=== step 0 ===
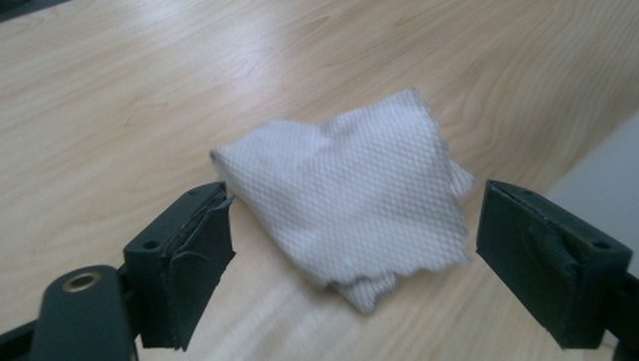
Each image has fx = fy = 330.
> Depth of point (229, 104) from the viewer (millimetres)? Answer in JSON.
{"estimate_mm": 236}
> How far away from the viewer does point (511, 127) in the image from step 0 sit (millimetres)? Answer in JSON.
{"estimate_mm": 234}
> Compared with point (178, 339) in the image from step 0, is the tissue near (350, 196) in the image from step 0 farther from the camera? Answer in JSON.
{"estimate": true}
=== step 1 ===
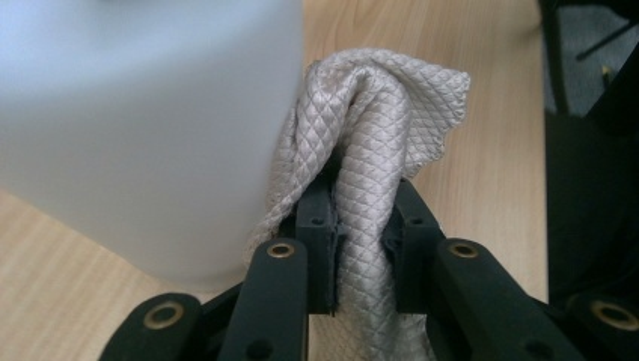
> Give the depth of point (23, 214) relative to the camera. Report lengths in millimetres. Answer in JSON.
{"estimate_mm": 157}
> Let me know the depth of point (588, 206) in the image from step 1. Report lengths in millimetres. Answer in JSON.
{"estimate_mm": 203}
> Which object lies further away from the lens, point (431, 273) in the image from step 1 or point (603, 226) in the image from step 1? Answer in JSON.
{"estimate": "point (603, 226) in the image from step 1"}
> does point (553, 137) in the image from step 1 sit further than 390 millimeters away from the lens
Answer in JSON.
{"estimate": false}
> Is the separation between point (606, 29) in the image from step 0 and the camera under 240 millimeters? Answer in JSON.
{"estimate": false}
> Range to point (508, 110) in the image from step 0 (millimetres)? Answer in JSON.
{"estimate_mm": 243}
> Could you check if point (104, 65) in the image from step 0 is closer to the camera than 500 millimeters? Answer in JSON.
{"estimate": true}
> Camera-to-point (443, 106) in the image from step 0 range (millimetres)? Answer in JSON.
{"estimate_mm": 244}
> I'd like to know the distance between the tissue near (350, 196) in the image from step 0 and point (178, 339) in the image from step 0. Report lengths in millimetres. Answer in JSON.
{"estimate_mm": 107}
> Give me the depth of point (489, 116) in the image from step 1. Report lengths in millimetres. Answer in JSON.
{"estimate_mm": 204}
